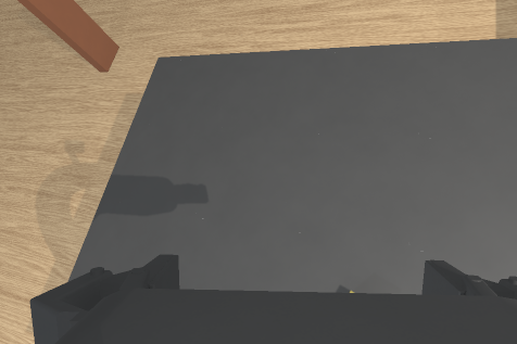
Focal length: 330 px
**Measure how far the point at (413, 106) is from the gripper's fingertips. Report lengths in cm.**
The point at (413, 106) sits 43.7 centimeters from the gripper's fingertips.

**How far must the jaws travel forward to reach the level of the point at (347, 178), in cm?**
Along the tool axis, the point at (347, 178) sits beyond the tool tip by 34.9 centimeters.

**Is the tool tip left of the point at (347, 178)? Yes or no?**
Yes

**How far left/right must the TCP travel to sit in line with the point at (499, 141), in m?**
Measured sideways from the fingers, the position of the point at (499, 141) is 0.288 meters to the right.

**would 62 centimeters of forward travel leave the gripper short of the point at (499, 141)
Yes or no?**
No

